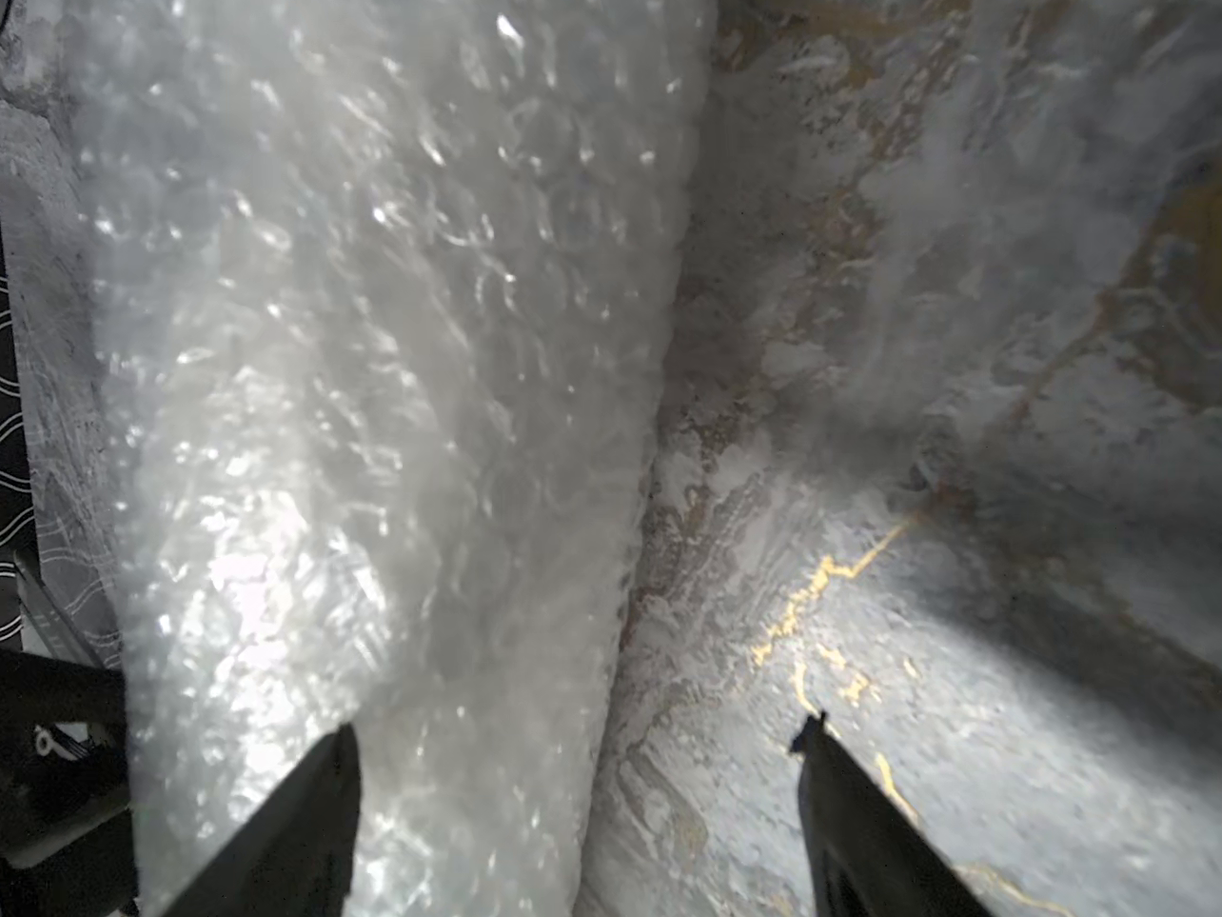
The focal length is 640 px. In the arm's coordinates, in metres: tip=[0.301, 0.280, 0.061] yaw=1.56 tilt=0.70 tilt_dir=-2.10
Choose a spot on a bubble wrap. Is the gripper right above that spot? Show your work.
Bubble wrap: pixel (390, 69)
Going straight down, the gripper lands at: (738, 640)
Gap right in the image: about -0.022 m
Gap up in the image: about 0.093 m
Image right, in the arm's axes = (cos(yaw), sin(yaw)) = (cos(1.56), sin(1.56)) = (0.011, 1.000)
Image up, in the arm's axes = (-sin(yaw), cos(yaw)) = (-1.000, 0.011)
Move = gap right * image right + gap up * image up = -0.022 * (0.011, 1.000) + 0.093 * (-1.000, 0.011) = (-0.093, -0.021) m
Target = tip + move = (0.301, 0.280) + (-0.093, -0.021) = (0.208, 0.259) m
Length of the move = sqrt((-0.093)^2 + (-0.021)^2) = 0.095 m
Lined up (within 0.02 m)? 0.095 >= 0.02, so no
